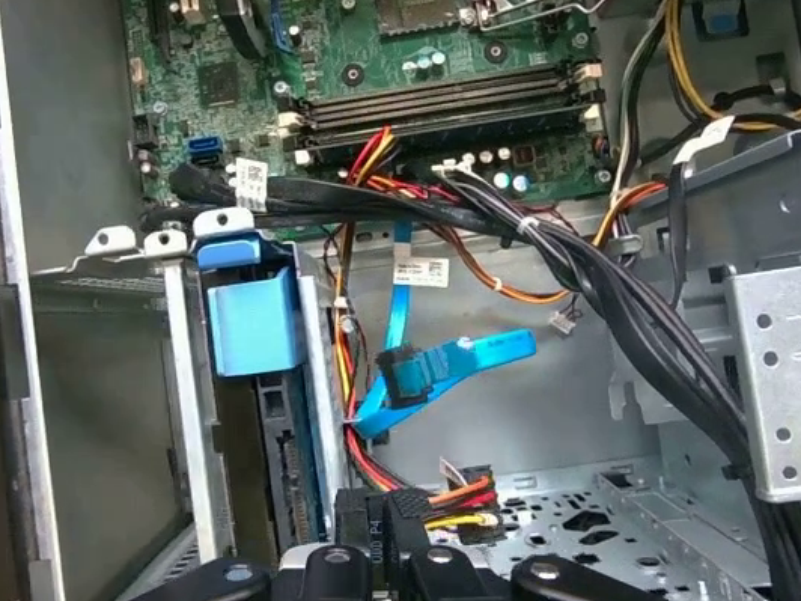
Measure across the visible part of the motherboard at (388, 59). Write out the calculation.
Actual span ~ 24.4 cm
Edge pixels: (130, 61), (597, 59)
Apparent span = sqrt((597 - 130)**2 + (61 - 59)**2) = 467 px
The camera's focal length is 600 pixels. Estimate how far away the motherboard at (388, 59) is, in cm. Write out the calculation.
Distance from the camera = focal length * actual span / apparent span = 600 * 24.4 / 467 = 31.3 cm
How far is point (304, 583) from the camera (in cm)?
10.4
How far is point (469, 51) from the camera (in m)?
0.311
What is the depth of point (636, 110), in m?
0.303
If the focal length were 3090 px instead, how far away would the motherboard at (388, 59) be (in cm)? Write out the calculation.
Distance from the camera = focal length * actual span / apparent span = 3090 * 24.4 / 467 = 161.4 cm
